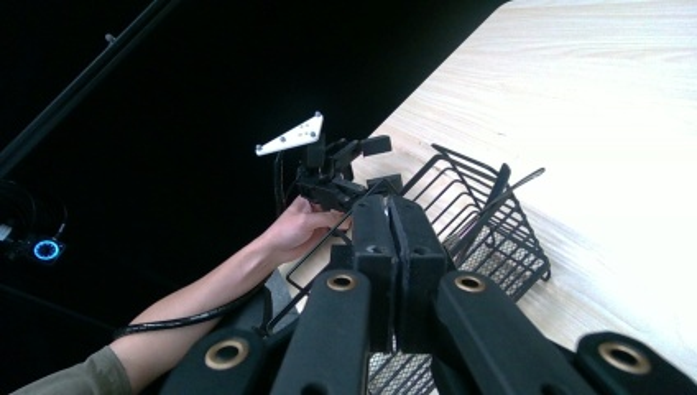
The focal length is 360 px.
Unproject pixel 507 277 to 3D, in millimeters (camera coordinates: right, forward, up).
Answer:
(142, 317, -71)

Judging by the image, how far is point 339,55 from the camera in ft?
3.707

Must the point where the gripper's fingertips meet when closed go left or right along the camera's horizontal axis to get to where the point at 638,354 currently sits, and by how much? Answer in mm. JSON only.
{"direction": "right", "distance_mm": 34}

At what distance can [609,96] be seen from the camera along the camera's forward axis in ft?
1.264

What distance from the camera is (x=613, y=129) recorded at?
358 millimetres

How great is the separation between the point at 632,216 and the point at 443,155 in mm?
170

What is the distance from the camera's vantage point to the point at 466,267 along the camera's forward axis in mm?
358

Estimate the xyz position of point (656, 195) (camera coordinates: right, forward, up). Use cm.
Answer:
(26.0, 29.8, 0.2)

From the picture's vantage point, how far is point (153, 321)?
434mm

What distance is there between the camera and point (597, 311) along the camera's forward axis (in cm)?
27.3

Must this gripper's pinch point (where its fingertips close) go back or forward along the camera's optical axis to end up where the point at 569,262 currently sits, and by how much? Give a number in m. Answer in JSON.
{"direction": "forward", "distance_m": 0.194}

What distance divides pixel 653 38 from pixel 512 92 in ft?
0.494

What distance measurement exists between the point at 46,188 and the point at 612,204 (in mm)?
1199

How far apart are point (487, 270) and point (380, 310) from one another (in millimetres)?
295

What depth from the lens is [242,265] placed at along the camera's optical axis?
459 millimetres

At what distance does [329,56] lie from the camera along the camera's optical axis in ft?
3.668

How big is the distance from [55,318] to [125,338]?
811 millimetres

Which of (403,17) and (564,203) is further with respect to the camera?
(403,17)

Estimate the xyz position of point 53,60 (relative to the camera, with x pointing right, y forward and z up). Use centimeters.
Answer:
(-66.6, 80.2, 31.0)

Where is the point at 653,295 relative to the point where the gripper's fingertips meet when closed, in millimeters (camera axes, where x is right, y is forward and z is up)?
(214, 146, -65)

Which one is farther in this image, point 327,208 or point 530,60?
point 530,60

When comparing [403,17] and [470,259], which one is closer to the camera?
[470,259]

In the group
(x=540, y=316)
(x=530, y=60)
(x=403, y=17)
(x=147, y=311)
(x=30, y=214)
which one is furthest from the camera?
(x=403, y=17)

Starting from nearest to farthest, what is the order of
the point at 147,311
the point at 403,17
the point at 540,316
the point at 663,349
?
the point at 663,349 → the point at 540,316 → the point at 147,311 → the point at 403,17

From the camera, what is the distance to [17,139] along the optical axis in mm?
830

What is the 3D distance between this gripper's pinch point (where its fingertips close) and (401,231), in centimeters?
2.5

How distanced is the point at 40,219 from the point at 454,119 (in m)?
1.091
